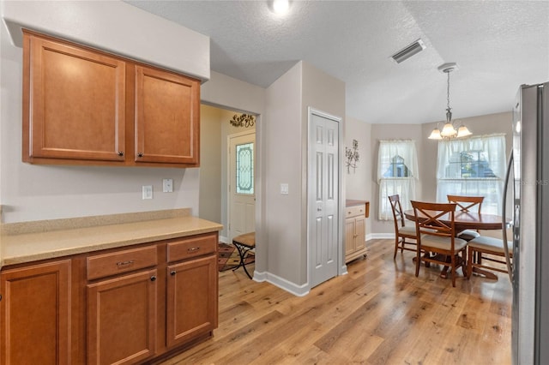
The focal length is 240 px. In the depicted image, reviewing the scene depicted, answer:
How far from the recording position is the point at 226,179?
486 cm

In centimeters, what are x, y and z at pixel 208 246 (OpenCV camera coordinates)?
(-50, 49, 187)

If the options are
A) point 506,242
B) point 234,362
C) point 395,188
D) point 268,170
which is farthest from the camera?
point 395,188

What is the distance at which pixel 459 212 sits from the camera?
3.60 metres

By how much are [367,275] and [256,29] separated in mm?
3140

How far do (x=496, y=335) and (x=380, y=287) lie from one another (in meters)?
1.05

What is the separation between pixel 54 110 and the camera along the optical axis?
153cm

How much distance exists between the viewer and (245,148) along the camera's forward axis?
4.35 meters

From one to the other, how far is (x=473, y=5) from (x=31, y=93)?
11.0ft

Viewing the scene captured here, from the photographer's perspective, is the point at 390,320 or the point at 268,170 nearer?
the point at 390,320

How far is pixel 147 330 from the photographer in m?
1.60

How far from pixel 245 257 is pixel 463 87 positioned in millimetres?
4250

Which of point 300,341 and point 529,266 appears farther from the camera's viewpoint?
point 300,341

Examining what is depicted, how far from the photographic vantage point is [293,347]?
1885 mm

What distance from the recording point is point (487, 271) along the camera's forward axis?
10.7 ft

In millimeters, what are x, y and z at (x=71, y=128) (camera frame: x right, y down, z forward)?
(-1317, -348, 1586)

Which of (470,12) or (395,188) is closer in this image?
(470,12)

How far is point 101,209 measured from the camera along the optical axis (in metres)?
1.92

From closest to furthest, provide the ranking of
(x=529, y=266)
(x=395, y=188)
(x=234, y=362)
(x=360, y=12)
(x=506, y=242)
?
(x=529, y=266) < (x=506, y=242) < (x=234, y=362) < (x=360, y=12) < (x=395, y=188)

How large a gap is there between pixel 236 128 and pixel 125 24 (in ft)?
8.96

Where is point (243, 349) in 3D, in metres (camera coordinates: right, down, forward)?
(-0.24, 1.27, 1.86)

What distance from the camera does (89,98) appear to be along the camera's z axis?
1642 millimetres

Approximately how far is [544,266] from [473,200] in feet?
11.2
